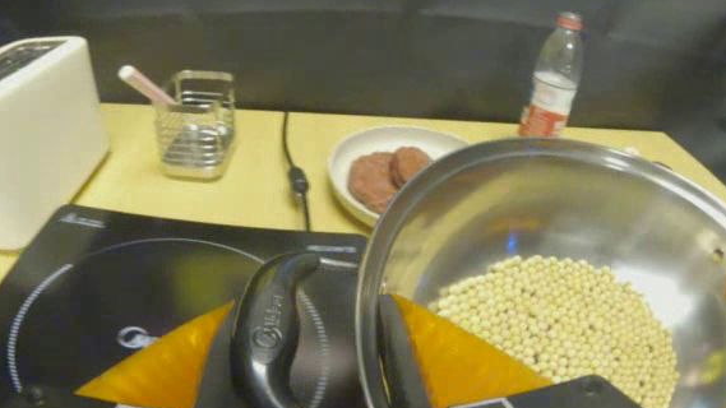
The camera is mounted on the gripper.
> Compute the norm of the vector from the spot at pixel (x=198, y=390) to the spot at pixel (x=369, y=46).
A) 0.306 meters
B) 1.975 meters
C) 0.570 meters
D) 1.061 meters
C
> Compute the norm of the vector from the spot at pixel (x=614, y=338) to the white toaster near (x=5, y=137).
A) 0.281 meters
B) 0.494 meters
B
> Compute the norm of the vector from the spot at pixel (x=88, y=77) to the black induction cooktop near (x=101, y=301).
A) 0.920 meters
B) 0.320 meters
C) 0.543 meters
B
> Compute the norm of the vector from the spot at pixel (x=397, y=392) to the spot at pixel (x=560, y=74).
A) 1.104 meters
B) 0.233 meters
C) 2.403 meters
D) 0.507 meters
D
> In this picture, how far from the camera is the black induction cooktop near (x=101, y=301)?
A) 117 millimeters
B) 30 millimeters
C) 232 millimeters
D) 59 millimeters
C
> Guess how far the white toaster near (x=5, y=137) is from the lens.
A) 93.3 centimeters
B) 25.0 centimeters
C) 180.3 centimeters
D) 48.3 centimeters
B
